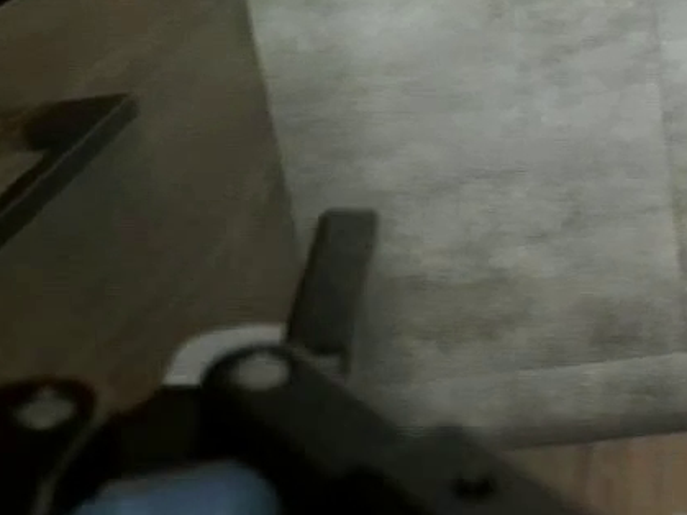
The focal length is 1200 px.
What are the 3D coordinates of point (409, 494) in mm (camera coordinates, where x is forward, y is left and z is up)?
(92, -5, -18)

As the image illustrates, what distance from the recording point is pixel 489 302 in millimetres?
919

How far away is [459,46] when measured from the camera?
80.8cm

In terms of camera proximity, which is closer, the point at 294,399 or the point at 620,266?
the point at 294,399

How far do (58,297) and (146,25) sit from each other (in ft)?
0.605

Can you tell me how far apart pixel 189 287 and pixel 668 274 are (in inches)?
15.23

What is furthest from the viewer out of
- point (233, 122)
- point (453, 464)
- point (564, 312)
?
point (564, 312)

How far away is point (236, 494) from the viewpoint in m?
0.113

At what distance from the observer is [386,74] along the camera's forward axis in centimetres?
82.6

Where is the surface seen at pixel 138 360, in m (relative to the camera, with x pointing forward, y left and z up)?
(0.583, 0.094, -0.047)

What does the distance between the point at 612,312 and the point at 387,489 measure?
83.7 cm

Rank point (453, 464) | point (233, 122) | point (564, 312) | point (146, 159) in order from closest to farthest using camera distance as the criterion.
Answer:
point (453, 464), point (146, 159), point (233, 122), point (564, 312)

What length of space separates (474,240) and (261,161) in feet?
0.573

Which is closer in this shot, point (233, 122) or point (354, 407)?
point (354, 407)

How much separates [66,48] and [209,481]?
441 mm

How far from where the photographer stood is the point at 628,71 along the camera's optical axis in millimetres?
798

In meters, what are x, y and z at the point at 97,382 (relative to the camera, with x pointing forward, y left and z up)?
(0.538, 0.103, -0.052)

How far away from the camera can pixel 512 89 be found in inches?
32.22

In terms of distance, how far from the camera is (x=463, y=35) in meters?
0.804

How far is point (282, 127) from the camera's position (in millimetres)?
857

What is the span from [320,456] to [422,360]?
0.857 meters

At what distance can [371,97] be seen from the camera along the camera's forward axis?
32.92 inches
